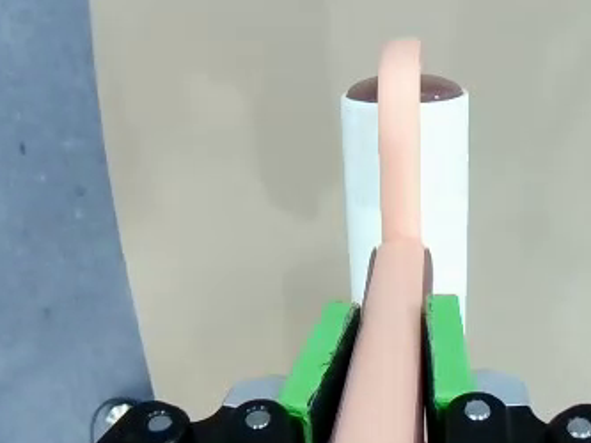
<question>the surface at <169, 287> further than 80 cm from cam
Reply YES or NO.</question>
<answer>NO</answer>
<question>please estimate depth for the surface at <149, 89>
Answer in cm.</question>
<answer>33.1 cm</answer>
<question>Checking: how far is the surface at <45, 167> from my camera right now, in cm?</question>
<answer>107.7 cm</answer>
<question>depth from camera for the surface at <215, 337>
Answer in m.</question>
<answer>0.358 m</answer>
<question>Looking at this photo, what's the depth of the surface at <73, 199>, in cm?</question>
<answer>109.6 cm</answer>
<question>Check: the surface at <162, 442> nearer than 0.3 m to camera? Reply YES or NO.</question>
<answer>YES</answer>
